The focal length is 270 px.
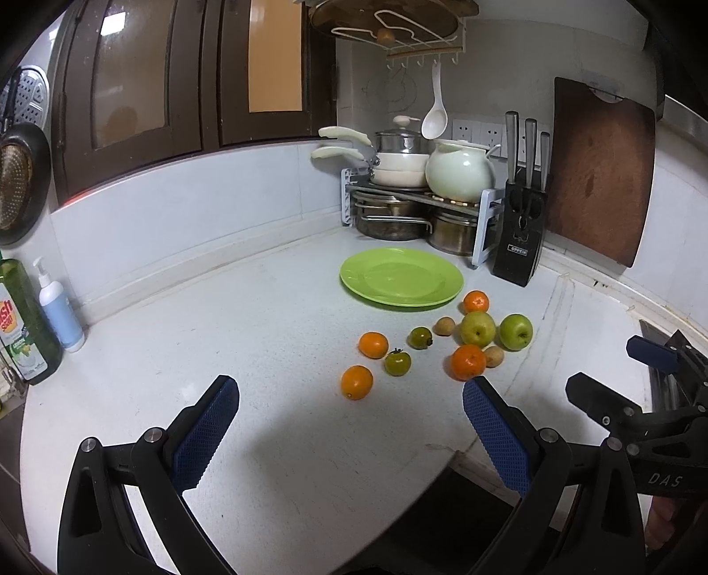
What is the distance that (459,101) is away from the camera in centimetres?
54.3

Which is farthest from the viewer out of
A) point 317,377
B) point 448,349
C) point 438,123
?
point 438,123

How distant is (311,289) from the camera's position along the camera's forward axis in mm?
470

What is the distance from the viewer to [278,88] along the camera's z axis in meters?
0.534

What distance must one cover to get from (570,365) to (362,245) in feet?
1.683

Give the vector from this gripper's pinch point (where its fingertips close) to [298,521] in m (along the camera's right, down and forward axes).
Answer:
(-0.042, 0.143, 0.031)

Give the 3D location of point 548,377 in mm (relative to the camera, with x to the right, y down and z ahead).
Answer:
(257, 100, 276)

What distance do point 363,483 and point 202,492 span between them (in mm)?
147

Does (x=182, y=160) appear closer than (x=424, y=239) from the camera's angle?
Yes

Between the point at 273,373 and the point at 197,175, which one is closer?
the point at 273,373

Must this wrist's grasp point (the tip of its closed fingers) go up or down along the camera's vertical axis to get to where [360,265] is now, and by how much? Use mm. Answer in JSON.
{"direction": "up", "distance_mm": 101}

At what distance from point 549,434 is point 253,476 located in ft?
0.761

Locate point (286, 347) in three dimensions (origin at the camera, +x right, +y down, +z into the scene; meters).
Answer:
(-0.084, 0.061, 0.343)

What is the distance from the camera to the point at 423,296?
43.3 cm

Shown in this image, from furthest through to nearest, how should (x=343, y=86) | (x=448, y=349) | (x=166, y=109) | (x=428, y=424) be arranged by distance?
(x=343, y=86) > (x=166, y=109) > (x=448, y=349) > (x=428, y=424)

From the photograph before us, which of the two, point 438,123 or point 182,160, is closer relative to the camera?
point 182,160

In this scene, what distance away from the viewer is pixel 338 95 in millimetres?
631

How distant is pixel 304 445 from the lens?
22.6 cm

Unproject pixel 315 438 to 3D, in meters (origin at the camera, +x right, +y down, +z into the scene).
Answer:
(-0.034, 0.132, 0.234)

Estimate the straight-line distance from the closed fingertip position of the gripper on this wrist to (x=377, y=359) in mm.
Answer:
200

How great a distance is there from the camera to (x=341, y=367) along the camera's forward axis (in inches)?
12.38

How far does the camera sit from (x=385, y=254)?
0.557m

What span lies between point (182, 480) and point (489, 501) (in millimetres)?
264

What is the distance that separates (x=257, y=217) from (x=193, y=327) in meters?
0.324

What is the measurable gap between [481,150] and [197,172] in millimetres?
576

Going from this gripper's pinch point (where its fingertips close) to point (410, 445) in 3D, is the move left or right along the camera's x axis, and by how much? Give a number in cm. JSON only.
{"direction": "right", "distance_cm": 5.6}

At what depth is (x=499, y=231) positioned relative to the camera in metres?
0.587
